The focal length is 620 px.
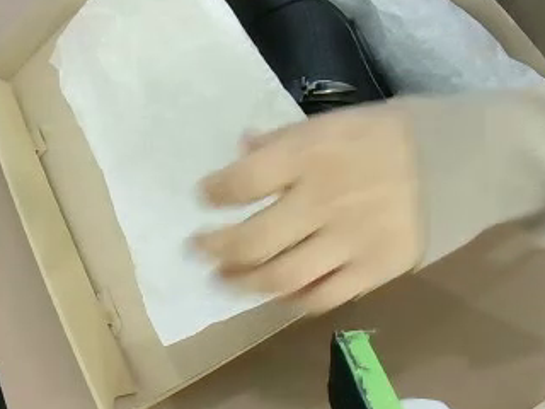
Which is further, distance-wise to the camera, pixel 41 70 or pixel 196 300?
pixel 41 70

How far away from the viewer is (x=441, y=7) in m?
0.472

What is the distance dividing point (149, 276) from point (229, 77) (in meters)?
0.155

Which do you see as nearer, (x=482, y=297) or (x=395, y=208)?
(x=395, y=208)

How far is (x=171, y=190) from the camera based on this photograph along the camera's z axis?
0.443 meters

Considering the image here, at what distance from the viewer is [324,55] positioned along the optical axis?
0.459 metres

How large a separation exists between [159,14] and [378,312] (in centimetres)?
29.1

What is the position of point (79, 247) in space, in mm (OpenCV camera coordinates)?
(-156, 37, 482)

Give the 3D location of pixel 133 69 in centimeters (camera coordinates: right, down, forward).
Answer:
(-10.8, -10.7, 46.8)

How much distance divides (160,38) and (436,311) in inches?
12.10

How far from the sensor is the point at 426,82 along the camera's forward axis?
46.7 cm

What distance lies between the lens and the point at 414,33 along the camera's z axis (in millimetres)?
462

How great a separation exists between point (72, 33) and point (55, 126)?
0.087m

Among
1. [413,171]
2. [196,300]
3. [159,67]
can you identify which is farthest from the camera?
[159,67]

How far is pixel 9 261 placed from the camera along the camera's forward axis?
47.0 centimetres

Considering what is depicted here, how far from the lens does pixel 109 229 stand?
0.489 meters

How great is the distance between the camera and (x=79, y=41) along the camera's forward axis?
49.3cm

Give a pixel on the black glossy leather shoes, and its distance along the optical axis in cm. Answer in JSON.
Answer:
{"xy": [305, 40], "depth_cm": 46.2}
